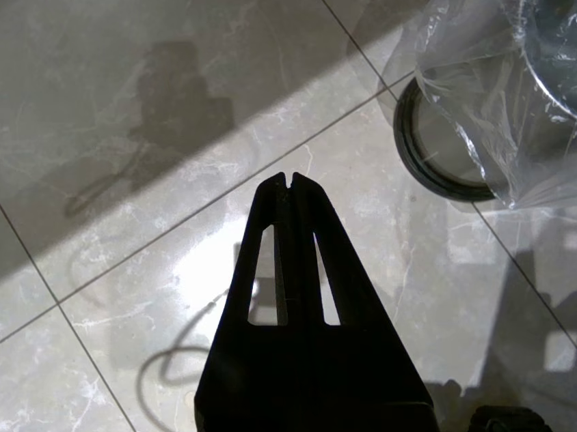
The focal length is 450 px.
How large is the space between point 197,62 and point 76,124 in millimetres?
225

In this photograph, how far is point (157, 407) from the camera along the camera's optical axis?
0.66 m

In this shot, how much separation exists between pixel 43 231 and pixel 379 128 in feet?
1.86

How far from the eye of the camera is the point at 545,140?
448mm

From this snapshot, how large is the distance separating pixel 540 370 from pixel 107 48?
2.859 feet

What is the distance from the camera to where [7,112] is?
27.23 inches

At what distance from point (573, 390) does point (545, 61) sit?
1.764 ft

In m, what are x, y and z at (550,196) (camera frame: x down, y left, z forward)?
(-0.021, -0.287, 0.510)

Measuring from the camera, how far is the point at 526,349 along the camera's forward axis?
2.360ft

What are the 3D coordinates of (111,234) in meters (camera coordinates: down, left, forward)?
(0.030, 0.282, 0.682)

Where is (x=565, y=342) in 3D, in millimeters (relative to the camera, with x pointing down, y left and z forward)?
(197, -429, 725)

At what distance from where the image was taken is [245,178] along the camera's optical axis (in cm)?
71.7

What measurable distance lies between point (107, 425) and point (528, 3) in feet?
2.49

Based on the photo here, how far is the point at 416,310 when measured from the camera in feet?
2.34

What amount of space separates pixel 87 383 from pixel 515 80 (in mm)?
689

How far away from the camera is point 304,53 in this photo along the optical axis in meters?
0.75

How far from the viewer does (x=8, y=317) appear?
0.66 meters

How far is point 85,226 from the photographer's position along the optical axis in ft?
2.23
